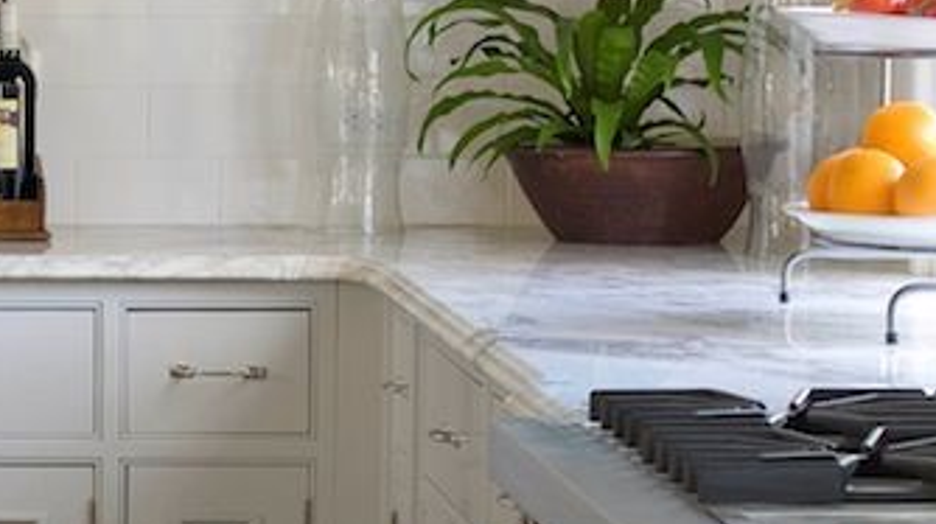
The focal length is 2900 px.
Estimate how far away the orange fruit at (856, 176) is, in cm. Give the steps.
Opposite edges: (812, 180), (901, 180)
True span: about 9.0 cm
Span in pixels = 901 - 812 = 89 px
Distance = focal length * true span / span in pixels = 2900 * 9.0 / 89 = 293.3 cm
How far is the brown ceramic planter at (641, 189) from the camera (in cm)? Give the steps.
Opposite edges: (523, 195), (746, 189)
True span: about 29.7 cm
Span in pixels = sqrt((746 - 523)^2 + (195 - 189)^2) = 223 px
Distance = focal length * true span / span in pixels = 2900 * 29.7 / 223 = 386.2 cm
